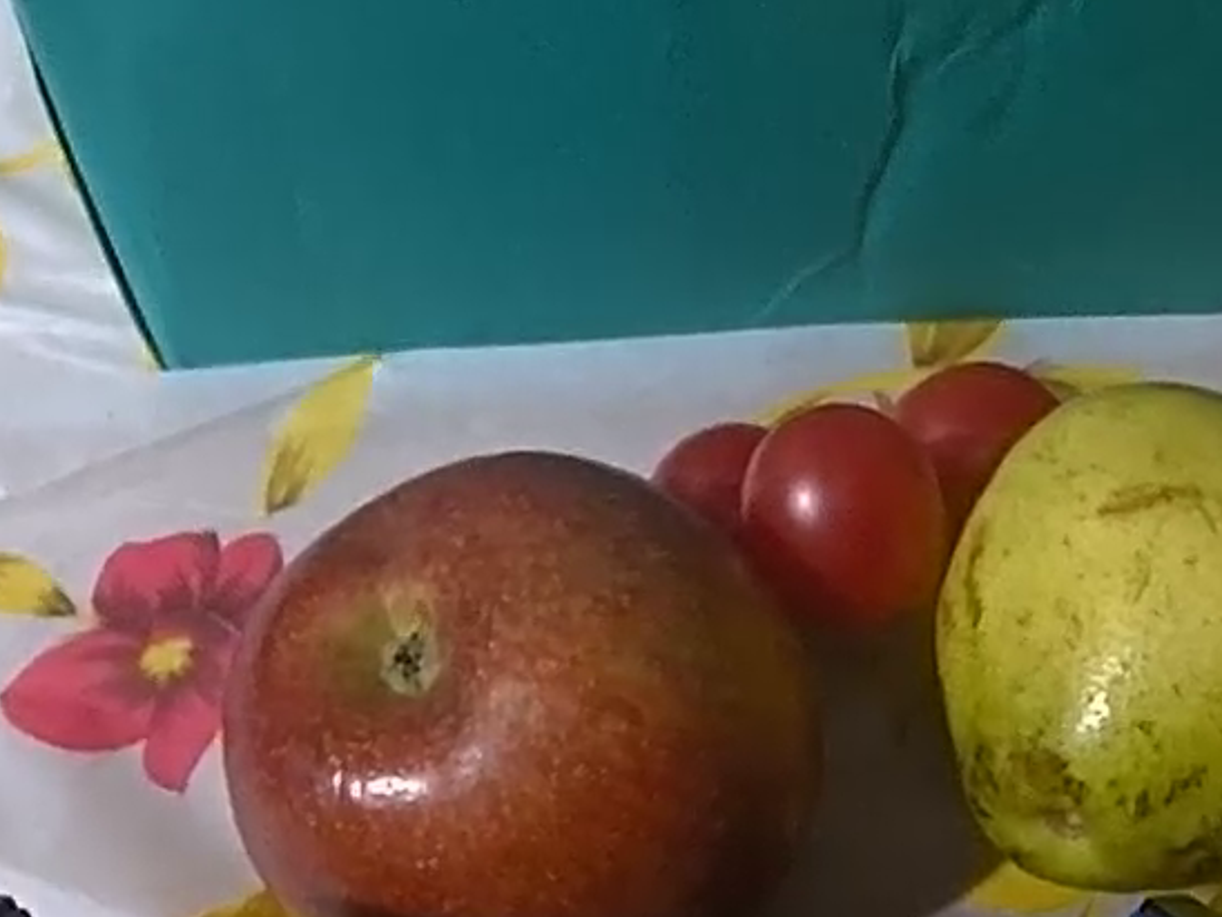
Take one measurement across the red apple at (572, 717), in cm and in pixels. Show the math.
Real size ≈ 6.4 cm
Edge pixels: (224, 732), (817, 708)
Size in pixels = sqrt((817 - 224)^2 + (732 - 708)^2) = 593 px
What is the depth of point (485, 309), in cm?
23.6
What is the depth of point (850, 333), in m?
0.242
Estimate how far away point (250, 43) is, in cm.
18.9
